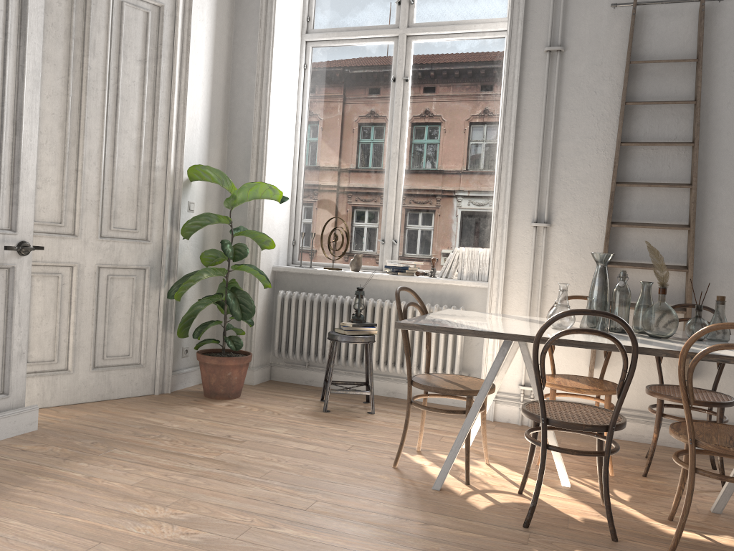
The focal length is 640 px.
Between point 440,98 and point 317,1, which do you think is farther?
point 317,1

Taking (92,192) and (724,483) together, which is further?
(92,192)

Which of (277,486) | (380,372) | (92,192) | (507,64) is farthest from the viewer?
(380,372)

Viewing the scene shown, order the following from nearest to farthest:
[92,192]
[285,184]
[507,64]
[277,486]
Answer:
[277,486]
[92,192]
[507,64]
[285,184]

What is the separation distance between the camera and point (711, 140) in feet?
12.9

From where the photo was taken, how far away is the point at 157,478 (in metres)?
2.88

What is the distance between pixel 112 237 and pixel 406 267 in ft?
6.84

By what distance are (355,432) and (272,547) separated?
1.59 metres

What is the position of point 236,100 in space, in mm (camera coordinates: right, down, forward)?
(-1036, -1432, 5035)

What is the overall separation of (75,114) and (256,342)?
2.09 metres

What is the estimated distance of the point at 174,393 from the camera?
4541 mm

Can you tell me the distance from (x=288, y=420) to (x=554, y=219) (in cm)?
218

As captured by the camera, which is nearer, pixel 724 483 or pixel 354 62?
pixel 724 483

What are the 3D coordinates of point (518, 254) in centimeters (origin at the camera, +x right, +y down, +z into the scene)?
(103, -18, 432)

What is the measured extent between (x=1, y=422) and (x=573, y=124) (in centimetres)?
380

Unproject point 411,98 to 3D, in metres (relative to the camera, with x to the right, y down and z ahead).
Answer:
(0.35, -1.46, 5.08)

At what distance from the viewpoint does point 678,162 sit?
3.99m

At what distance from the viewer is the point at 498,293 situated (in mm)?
4348

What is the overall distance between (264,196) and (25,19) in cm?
176

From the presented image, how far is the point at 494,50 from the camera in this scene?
4.86m

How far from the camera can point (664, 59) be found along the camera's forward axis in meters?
4.01

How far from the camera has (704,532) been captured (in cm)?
268

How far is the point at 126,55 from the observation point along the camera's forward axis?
4159 mm
